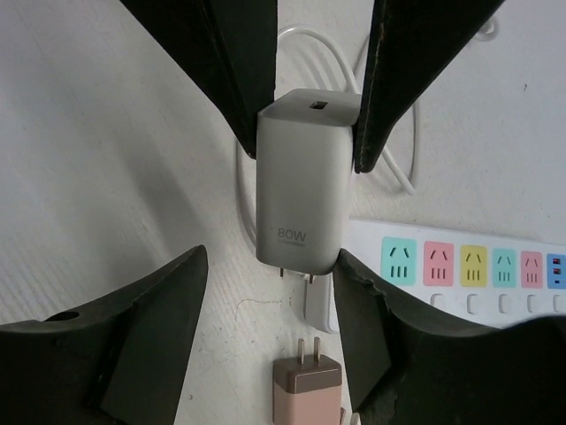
From this vantage point, how far off is the surface at x=401, y=109? Reply in plain English. Answer: From the viewpoint of this photo, the surface at x=401, y=109 is 3.5 inches away.
Please tell me the depth of the surface at x=28, y=73 as seen from the camera. Reply in plain English. Answer: The surface at x=28, y=73 is at a depth of 7.4 inches.
the depth at the surface at x=444, y=81? Reply in plain English. Answer: From the look of it, the surface at x=444, y=81 is 13.2 inches from the camera.
Kindly provide the distance between the surface at x=167, y=95 and the surface at x=401, y=109. Reply in plain English. Answer: The surface at x=401, y=109 lies at a distance from the surface at x=167, y=95 of about 6.9 inches.
